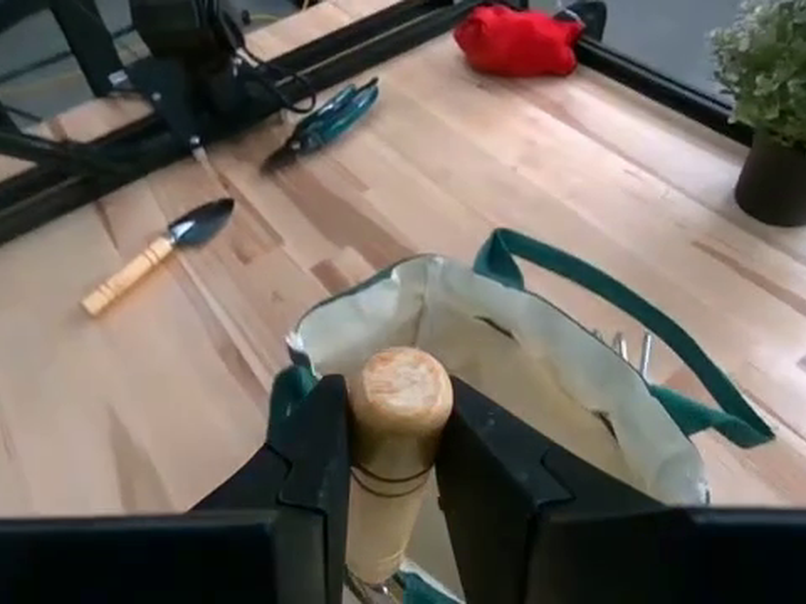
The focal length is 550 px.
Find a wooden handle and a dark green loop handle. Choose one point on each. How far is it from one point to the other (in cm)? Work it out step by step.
Wooden handle: pixel (121, 282), depth ≈ 48.3 cm
Dark green loop handle: pixel (736, 421), depth ≈ 21.8 cm
Offset across the image ≈ 36.3 cm
Depth offset = 48.3 − 21.8 = 26.5 cm
Distance = √(offset across the image² + depth offset²) = √(36.3² + 26.5²) = 44.9 cm
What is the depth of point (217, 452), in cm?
38.7
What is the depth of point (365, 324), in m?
0.27
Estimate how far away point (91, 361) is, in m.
0.45
